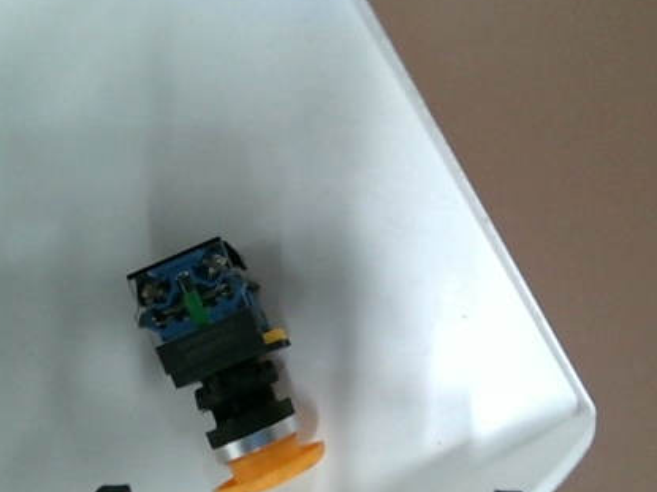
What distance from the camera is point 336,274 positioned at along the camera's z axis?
226 mm

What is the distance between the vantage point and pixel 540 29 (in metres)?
0.42

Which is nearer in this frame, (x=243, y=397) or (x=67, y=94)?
(x=243, y=397)

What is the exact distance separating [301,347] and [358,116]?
8.8 centimetres

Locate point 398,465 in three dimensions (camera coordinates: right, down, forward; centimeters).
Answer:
(2.6, 8.1, 22.0)

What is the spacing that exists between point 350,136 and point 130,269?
9.5 cm

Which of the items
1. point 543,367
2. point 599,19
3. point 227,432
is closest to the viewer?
point 227,432

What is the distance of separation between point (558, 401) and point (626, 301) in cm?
21.8

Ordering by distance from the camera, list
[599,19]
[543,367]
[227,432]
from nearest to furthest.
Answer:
[227,432] < [543,367] < [599,19]

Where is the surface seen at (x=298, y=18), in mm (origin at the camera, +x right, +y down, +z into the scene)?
(-11, -84, 233)

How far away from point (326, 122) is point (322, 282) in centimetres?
5.9

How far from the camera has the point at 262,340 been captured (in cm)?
19.5

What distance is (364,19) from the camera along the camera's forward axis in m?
0.23

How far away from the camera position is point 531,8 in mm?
421

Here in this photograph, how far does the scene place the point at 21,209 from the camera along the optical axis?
0.23 metres

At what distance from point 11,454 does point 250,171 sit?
13.7 cm

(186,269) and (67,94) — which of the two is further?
(67,94)

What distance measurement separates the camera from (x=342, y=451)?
222 millimetres

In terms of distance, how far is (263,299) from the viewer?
0.742ft

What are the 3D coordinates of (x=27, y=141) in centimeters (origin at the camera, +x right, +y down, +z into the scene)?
(-11.1, -3.8, 23.5)

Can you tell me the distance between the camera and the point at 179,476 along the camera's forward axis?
223 mm

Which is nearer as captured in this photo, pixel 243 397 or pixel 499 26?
pixel 243 397

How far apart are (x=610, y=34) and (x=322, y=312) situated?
1.048 ft
